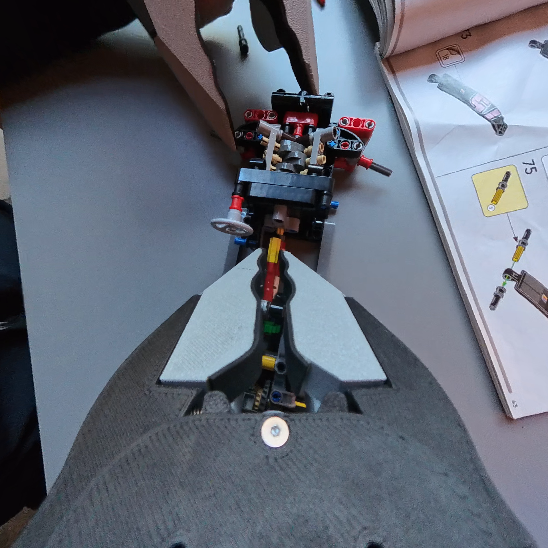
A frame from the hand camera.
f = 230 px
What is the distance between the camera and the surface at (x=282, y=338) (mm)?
Roughly 134 millimeters
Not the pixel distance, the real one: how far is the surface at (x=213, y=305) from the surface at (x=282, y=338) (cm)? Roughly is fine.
Roughly 6 centimeters
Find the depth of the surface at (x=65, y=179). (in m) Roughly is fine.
Roughly 0.21 meters
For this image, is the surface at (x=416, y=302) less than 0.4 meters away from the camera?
Yes
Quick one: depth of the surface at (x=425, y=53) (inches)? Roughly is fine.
Roughly 7 inches
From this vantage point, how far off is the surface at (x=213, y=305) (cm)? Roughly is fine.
Roughly 9 centimeters
